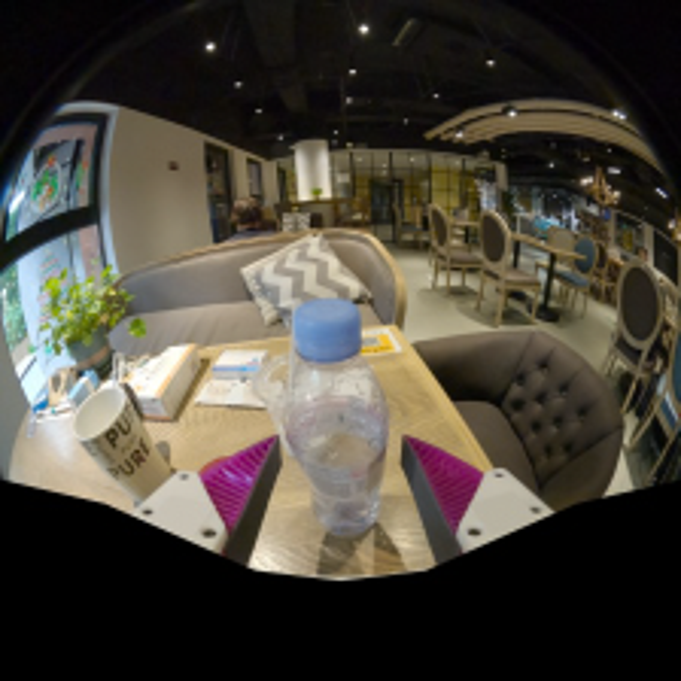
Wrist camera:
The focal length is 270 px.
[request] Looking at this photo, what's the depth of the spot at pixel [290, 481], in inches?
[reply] 10.5
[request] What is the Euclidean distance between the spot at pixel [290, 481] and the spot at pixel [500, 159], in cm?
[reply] 714.0
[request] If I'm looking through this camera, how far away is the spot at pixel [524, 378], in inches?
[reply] 23.3
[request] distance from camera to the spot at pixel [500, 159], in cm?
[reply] 431.6
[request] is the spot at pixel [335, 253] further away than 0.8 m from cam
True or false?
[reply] True.
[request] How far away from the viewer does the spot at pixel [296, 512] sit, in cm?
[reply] 23.0
